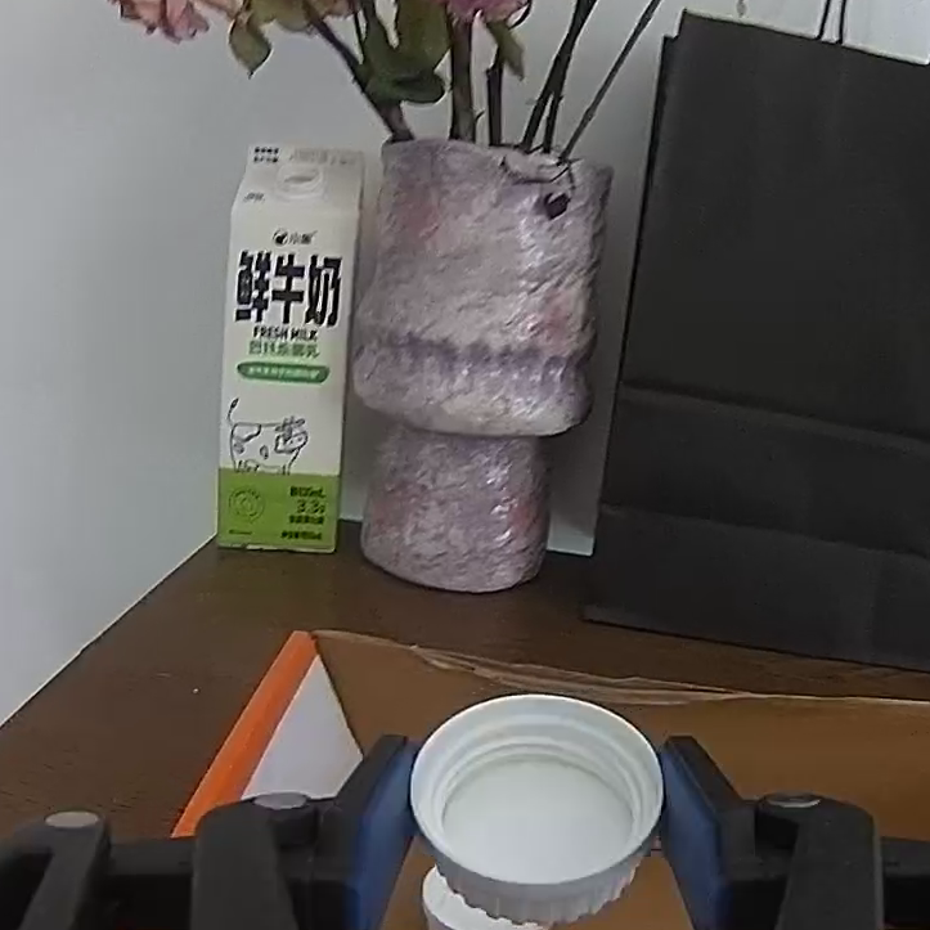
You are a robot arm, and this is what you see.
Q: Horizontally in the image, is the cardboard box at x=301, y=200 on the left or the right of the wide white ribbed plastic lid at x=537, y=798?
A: left
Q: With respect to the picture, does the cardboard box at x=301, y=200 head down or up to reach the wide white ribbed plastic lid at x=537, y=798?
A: down
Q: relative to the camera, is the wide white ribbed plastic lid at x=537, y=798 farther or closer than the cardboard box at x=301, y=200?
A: closer
